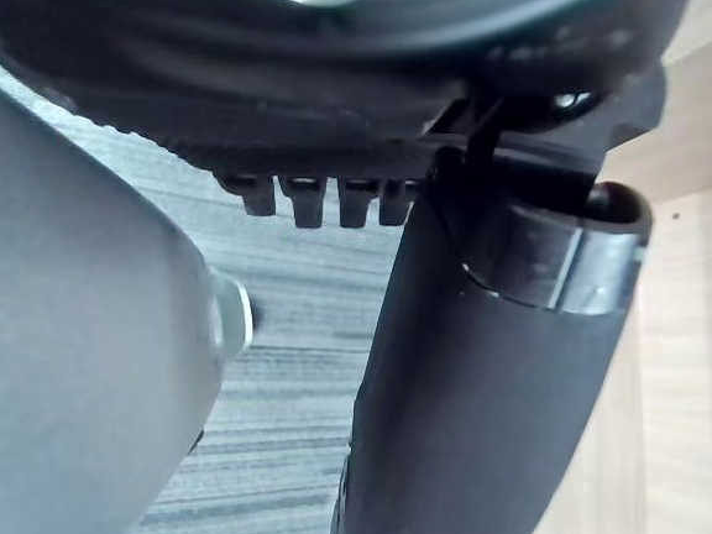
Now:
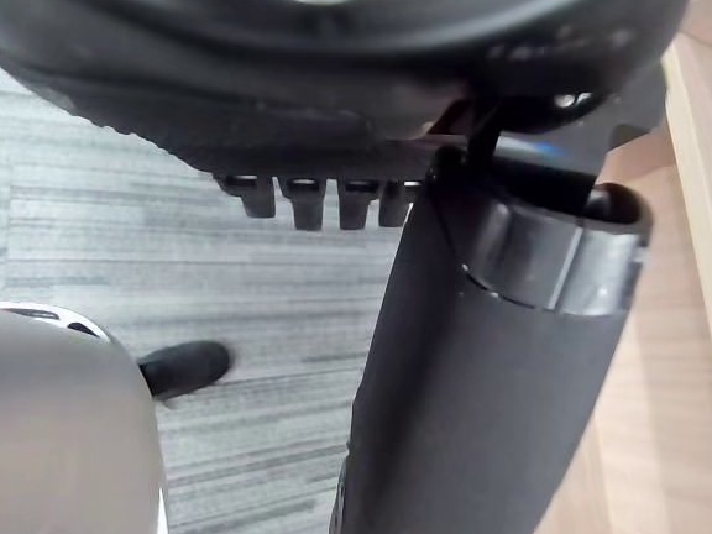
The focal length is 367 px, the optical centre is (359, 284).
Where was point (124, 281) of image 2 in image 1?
hidden
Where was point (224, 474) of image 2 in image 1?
[232, 449]
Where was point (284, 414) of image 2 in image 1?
[307, 392]
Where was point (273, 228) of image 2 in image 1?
hidden
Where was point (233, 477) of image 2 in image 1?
[241, 455]
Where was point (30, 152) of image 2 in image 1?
hidden
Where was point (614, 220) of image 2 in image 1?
on the gripper
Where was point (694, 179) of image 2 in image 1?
out of view
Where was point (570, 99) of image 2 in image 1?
on the gripper
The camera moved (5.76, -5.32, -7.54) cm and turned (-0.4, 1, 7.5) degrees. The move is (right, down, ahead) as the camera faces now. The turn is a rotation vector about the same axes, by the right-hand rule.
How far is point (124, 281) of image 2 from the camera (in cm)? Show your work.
Match in image 1: hidden, so can't triangulate
Depth by eye: about 53.5 cm
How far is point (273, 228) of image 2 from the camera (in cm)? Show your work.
Match in image 1: hidden, so can't triangulate
Depth by eye: about 62.9 cm
